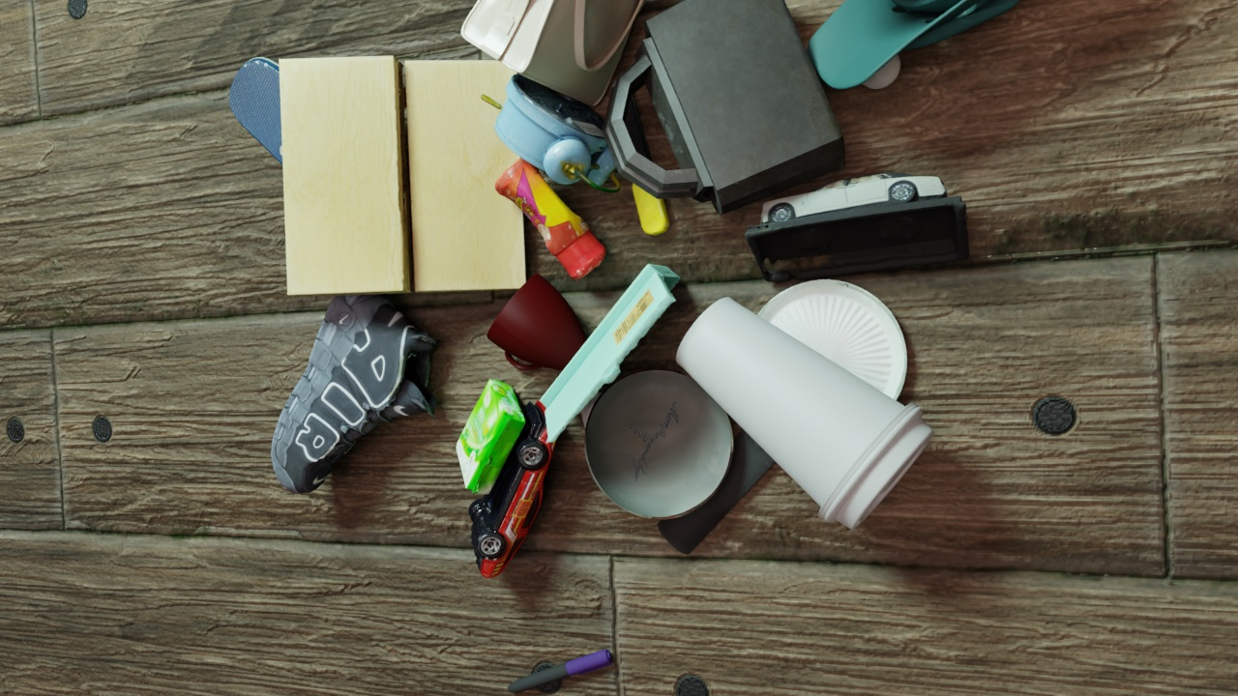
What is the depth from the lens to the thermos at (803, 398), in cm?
81.5
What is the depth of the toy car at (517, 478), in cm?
95.3
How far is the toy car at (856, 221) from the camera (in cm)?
82.8
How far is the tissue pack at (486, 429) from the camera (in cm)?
95.1
